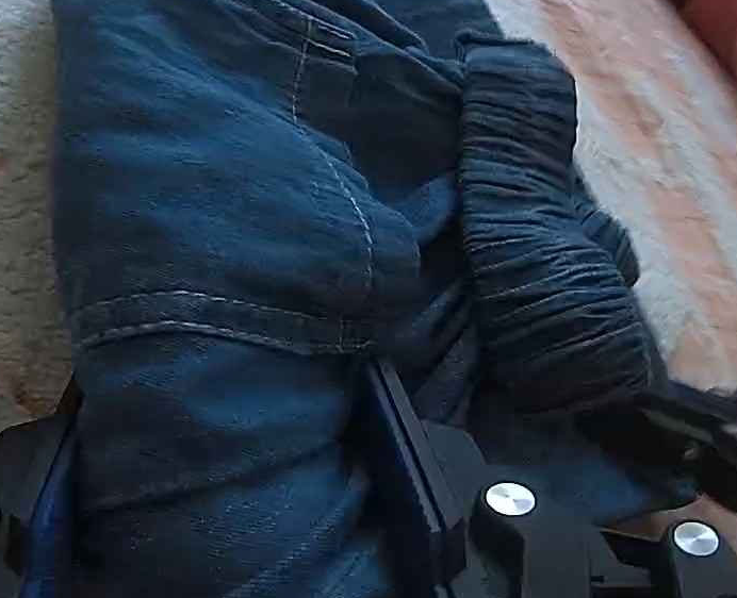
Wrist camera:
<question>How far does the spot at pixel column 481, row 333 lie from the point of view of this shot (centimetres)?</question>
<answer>Roughly 13 cm from the viewpoint.</answer>
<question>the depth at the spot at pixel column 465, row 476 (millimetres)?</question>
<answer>91 mm.</answer>
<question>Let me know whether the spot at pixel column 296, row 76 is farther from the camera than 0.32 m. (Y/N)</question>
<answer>N</answer>
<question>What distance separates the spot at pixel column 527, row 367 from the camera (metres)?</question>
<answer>It's 0.13 m away.</answer>
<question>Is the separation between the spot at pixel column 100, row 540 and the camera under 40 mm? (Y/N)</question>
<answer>N</answer>
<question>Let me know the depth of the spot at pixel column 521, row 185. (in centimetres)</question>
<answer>15 cm or so.</answer>
